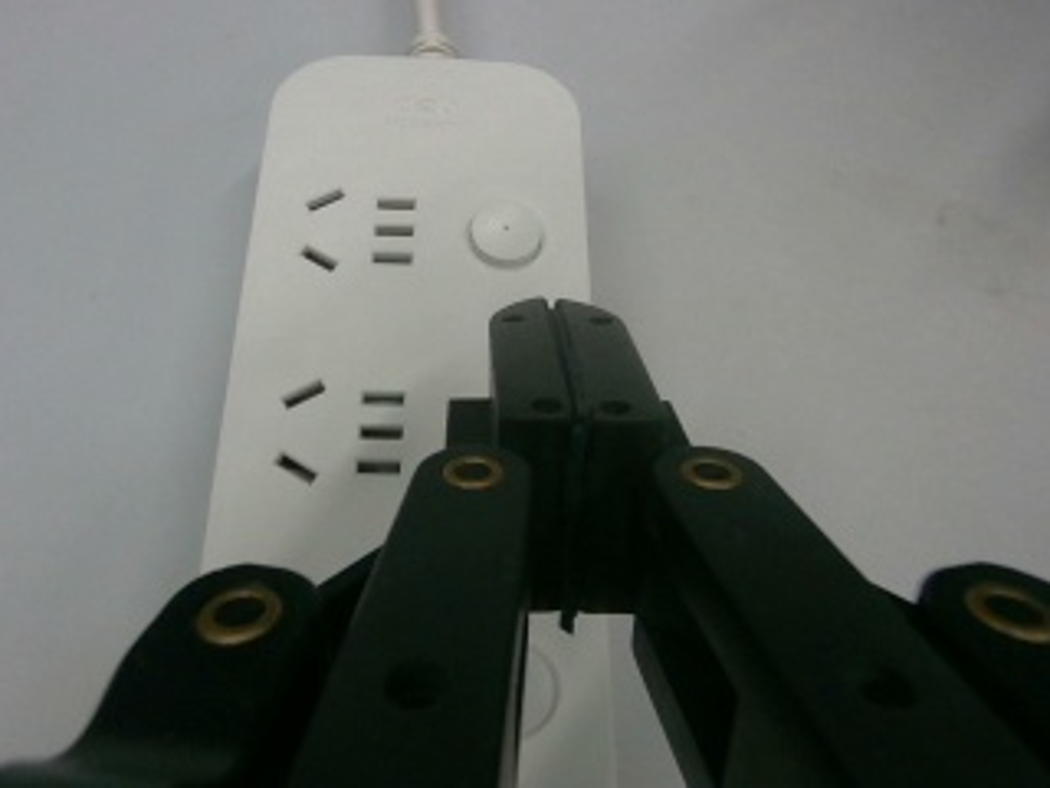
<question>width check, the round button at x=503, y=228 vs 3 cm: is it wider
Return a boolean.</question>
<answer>false</answer>
